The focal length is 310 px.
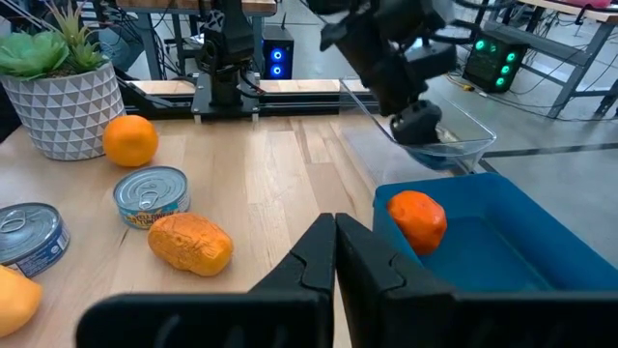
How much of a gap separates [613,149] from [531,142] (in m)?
0.629

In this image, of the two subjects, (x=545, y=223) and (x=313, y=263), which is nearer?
(x=313, y=263)

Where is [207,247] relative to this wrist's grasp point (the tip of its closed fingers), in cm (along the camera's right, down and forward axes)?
(-11.0, 5.7, 20.1)

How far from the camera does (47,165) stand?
1.506 ft

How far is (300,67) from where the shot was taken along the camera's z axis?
3.125 m

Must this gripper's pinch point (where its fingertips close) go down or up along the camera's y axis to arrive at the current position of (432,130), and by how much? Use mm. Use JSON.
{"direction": "up", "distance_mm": 72}

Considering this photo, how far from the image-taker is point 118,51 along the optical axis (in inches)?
70.74

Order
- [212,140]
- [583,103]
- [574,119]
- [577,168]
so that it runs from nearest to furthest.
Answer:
[212,140] → [577,168] → [574,119] → [583,103]

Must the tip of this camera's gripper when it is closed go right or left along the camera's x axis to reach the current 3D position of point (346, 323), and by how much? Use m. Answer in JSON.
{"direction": "right", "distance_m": 0.027}

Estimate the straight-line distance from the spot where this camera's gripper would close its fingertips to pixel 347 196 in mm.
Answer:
344

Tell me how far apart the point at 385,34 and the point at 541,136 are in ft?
8.802

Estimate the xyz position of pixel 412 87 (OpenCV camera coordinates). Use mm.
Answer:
(141, -113, 419)

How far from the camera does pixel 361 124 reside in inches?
19.97

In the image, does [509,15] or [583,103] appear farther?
[509,15]

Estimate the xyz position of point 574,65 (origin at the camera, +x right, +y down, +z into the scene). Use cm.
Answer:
(215.7, -85.9, 251.3)

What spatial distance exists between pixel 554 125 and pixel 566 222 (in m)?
1.367

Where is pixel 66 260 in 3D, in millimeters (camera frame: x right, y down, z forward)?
(-259, 95, 333)

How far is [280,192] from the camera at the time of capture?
0.447 m

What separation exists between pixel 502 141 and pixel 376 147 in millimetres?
2320

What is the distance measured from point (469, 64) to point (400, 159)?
11.514 ft

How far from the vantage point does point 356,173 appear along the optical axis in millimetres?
497

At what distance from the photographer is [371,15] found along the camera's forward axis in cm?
38.5

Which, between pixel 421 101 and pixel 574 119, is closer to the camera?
pixel 421 101

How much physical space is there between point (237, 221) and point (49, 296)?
7.70 inches

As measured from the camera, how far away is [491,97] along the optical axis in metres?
3.027

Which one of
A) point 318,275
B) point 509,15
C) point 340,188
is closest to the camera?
point 318,275

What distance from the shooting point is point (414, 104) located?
41.9 centimetres
